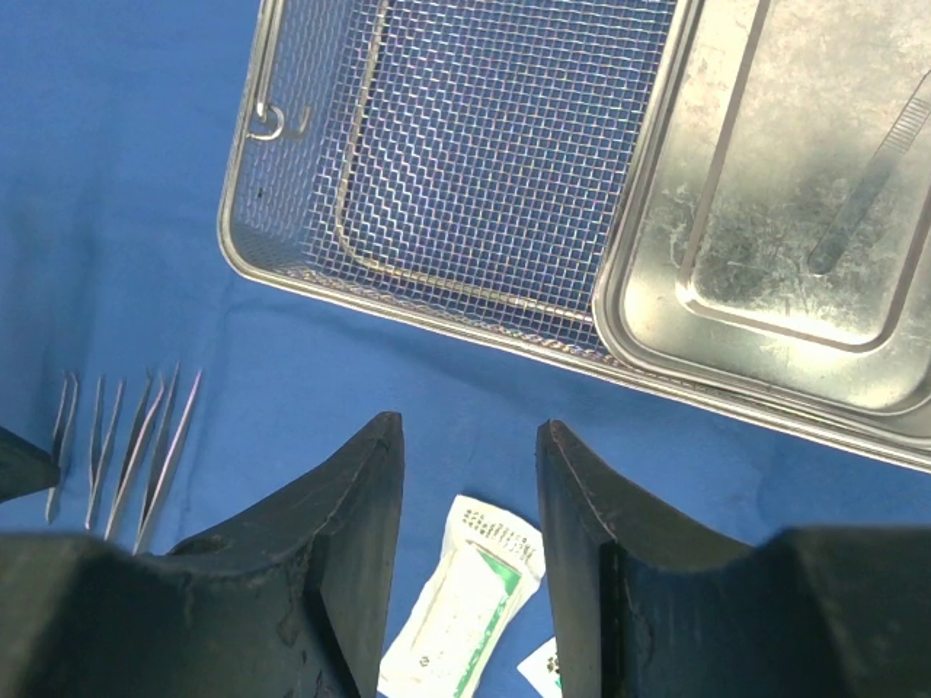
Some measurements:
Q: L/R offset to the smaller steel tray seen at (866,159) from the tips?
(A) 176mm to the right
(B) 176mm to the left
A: (A) 176mm to the right
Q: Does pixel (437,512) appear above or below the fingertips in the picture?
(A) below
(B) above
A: (A) below
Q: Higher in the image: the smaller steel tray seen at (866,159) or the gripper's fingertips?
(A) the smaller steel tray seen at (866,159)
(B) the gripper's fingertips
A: (A) the smaller steel tray seen at (866,159)
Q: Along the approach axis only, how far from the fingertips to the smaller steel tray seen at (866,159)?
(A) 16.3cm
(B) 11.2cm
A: (A) 16.3cm
